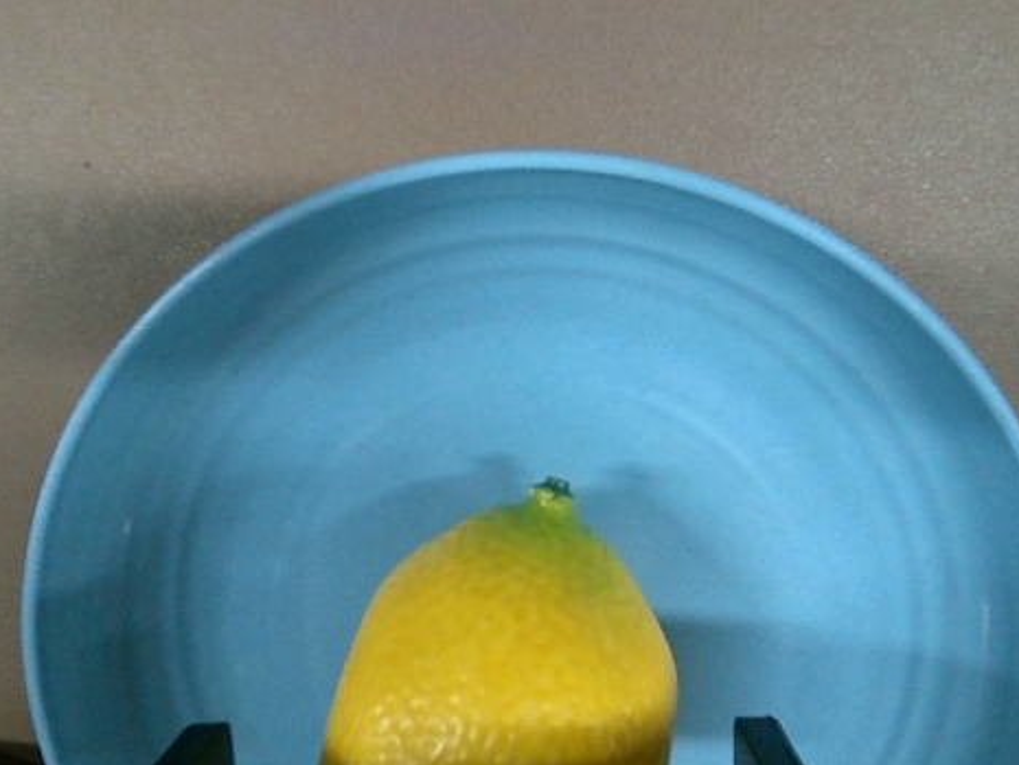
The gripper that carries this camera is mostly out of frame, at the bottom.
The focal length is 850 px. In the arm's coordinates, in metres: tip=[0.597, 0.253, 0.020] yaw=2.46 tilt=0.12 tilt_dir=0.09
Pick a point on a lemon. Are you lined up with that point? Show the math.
Lemon: pixel (494, 739)
Where the gripper would land: (485, 731)
Error right in the image ≈ 0.007 m
Error up in the image ≈ 0.022 m
Image right, in the arm's axes = (cos(yaw), sin(yaw)) = (cos(2.46), sin(2.46)) = (-0.777, 0.630)
Image up, in the arm's axes = (-sin(yaw), cos(yaw)) = (-0.630, -0.777)
Move = error right × image right + error up × image up = 0.007 × (-0.777, 0.630) + 0.022 × (-0.630, -0.777) = (-0.019, -0.013) m
Goal = tip + move = (0.597, 0.253) + (-0.019, -0.013) = (0.578, 0.240) m
Distance to move = √((-0.019)² + (-0.013)²) = 0.023 m
Lined up (within 0.02 m)? 0.023 ≥ 0.02, so no
